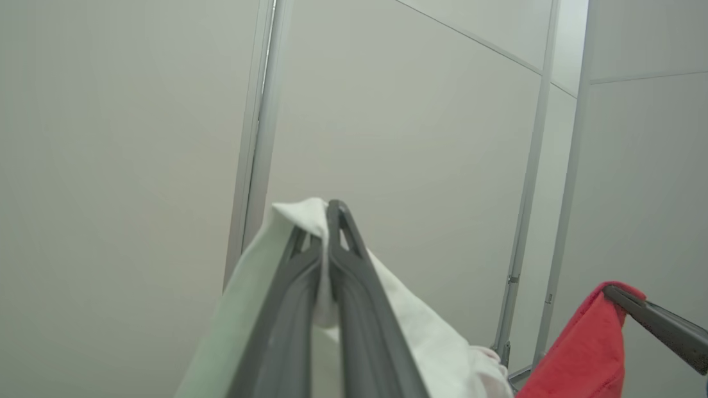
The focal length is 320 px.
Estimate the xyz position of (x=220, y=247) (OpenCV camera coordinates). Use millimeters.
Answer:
(-277, 100, 637)

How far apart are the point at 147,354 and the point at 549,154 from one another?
4.467ft

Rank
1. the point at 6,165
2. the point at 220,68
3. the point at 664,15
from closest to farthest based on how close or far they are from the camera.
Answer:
the point at 6,165 → the point at 220,68 → the point at 664,15

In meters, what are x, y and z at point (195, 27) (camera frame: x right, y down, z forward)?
(-0.299, -0.324, 0.556)

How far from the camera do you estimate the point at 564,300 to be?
114.3 centimetres

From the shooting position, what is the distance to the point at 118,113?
507mm

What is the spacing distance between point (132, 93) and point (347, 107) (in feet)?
1.474

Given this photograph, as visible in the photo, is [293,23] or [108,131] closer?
[108,131]

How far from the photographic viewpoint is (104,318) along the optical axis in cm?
53.2

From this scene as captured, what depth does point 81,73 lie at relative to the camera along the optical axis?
46.9cm

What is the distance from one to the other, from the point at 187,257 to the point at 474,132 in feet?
2.938

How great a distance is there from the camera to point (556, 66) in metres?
1.155

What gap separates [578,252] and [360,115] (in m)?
0.863

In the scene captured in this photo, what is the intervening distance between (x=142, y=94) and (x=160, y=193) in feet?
0.595

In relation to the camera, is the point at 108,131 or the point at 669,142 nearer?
the point at 108,131

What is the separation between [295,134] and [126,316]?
48.8cm

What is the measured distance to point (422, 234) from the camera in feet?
3.144

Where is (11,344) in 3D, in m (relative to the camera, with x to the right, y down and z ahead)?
(-0.564, 0.243, 0.456)

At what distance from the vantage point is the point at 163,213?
1.860 ft

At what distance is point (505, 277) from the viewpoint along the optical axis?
1236 mm

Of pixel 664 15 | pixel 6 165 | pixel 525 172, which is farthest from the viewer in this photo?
pixel 525 172

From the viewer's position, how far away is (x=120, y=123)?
51.1 centimetres
